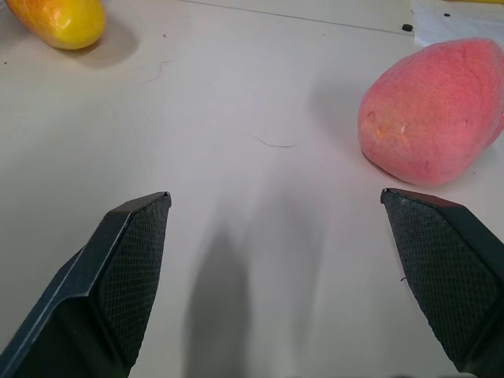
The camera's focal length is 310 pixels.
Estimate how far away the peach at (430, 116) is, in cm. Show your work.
Real size: about 6.7 cm
Opposite edges: (430, 46), (430, 186)
Size in the image = 186 - 46 = 140 px
Distance = focal length * real size / size in the image = 310 * 6.7 / 140 = 14.8 cm
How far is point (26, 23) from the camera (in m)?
0.203
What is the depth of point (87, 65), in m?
0.211
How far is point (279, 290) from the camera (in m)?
0.119
